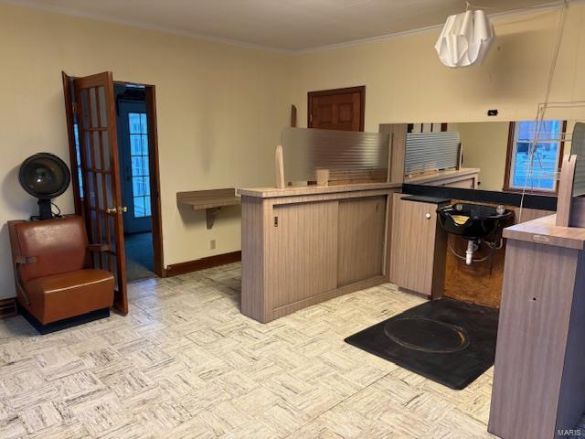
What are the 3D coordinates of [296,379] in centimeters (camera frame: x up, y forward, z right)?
(-102, 272, 3)

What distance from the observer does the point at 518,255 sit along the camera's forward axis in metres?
2.03

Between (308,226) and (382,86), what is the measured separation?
6.62 feet

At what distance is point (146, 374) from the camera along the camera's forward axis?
2.77m

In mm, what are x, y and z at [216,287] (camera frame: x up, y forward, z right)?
(-715, 4469, -801)

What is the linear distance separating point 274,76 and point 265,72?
151 millimetres

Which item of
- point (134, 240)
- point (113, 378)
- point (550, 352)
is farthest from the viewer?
point (134, 240)

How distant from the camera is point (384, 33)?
4453 millimetres

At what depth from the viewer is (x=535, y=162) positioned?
3.47 metres

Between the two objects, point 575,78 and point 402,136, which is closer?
point 575,78

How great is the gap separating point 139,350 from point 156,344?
137 mm

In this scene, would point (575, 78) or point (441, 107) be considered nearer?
point (575, 78)

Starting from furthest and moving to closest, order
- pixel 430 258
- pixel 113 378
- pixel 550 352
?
pixel 430 258, pixel 113 378, pixel 550 352

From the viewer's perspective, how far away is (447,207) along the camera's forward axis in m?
3.87

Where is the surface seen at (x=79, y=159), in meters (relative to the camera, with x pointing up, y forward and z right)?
(0.56, 3.96, -1.98)

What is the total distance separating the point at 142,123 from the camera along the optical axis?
261 inches

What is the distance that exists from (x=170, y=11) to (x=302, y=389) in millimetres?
3283

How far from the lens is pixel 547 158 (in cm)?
340

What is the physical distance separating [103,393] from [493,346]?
8.80 ft

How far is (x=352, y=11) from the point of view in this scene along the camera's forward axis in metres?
3.67

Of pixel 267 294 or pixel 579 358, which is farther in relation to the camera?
pixel 267 294

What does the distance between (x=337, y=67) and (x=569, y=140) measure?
8.87ft

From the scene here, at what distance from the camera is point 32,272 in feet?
11.4
